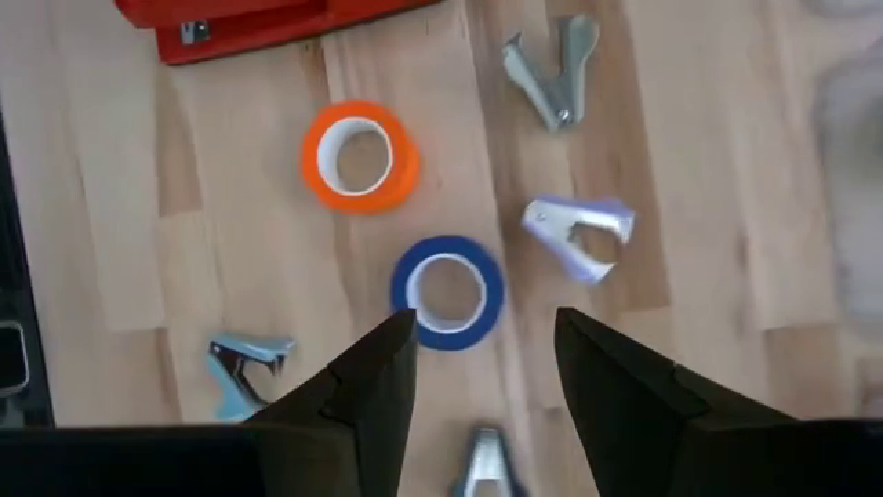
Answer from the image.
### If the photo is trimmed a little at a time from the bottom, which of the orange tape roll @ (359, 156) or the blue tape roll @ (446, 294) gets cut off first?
The blue tape roll

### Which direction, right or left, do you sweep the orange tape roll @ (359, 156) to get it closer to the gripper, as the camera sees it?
Right

